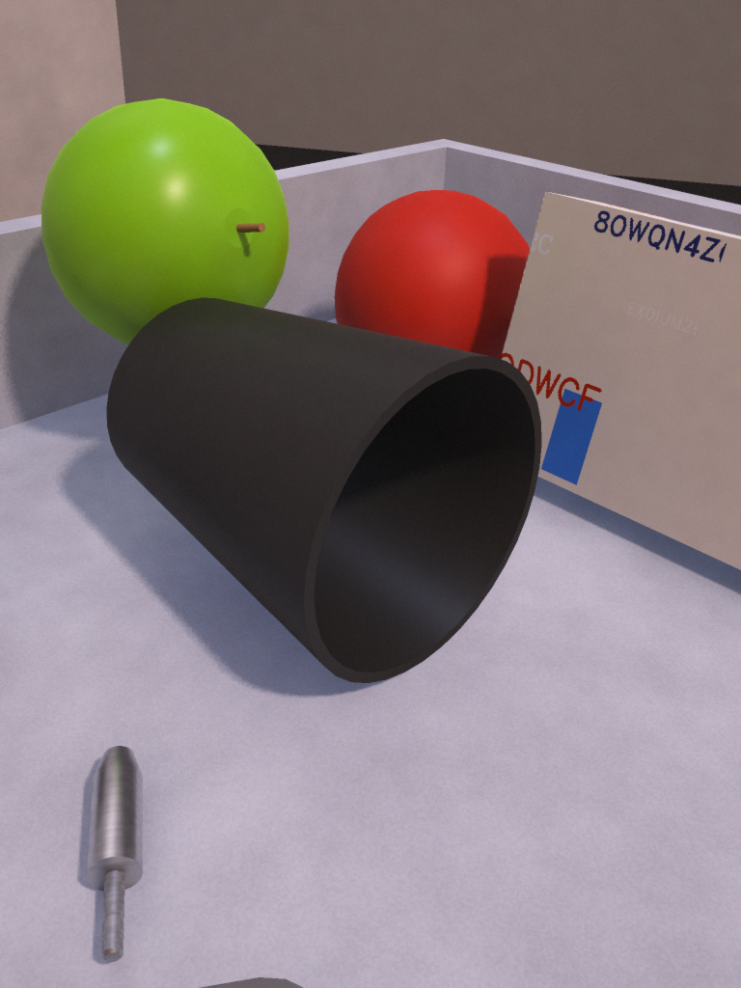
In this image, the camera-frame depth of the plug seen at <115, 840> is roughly 190 mm.
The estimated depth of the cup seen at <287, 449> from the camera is 209 mm.
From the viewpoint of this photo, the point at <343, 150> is 3618 mm away.
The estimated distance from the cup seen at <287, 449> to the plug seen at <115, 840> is 89 mm.
